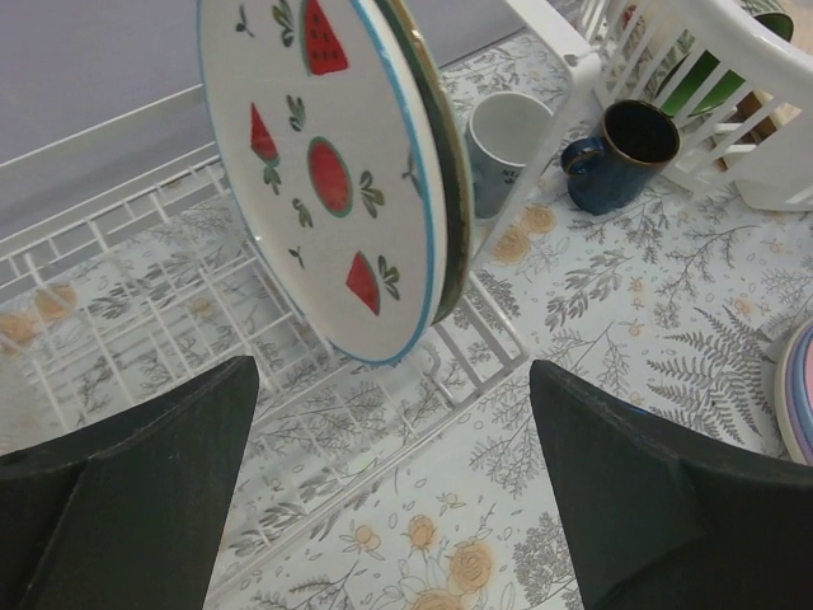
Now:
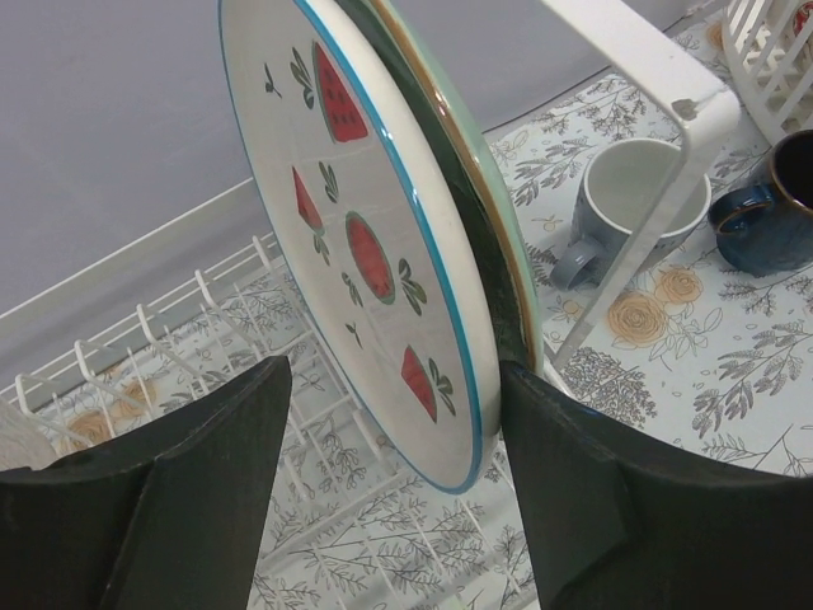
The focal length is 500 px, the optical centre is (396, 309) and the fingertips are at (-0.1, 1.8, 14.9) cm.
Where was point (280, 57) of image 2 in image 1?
out of view
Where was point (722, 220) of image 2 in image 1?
[569, 163]
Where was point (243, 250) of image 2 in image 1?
[169, 174]
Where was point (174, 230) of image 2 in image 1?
[100, 134]
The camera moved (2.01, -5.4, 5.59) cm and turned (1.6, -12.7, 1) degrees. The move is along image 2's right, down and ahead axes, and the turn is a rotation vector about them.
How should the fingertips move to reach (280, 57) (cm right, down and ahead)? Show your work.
Same point in image 1: out of view, so can't triangulate
Depth ≈ 15.6 cm
Right of the camera = (x - centre x) × depth / focal length = (280 - 396) × 15.6 / 500 = -3.6 cm
Down from the camera = (y - centre y) × depth / focal length = (57 - 309) × 15.6 / 500 = -7.9 cm
From the fingertips = (right, down, depth) - fingertips = (-3.6, -7.9, 15.6) - (-0.1, 1.8, 14.9) = (-3.5, -9.7, 0.7) cm
Between the fingers? no
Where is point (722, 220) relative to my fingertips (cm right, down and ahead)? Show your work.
Same point in image 1: (569, 163)
Lens distortion: small
With the camera's turn undone = (569, 163) rotated by (-1.6, 12.7, -1) degrees = (701, 159)
Parallax in y = 159 - 220 = -61 px
Pixels from centre = 159 - 309 = -150 px
Depth = (focal length × move down - pixels from centre × move ahead) / parallax = (500 × (-5.4) - (-150) × 5.59) / (-61) = (-2700 - (-838.5)) / (-61) = -1861.5 / (-61) = 30.5 cm
Right of the camera ≈ 20.2 cm
Down from the camera ≈ -5.5 cm
From the fingertips = (right, down, depth) - fingertips = (20.2, -5.5, 30.5) - (-0.1, 1.8, 14.9) = (20.3, -7.3, 15.6) cm
Between the fingers? no
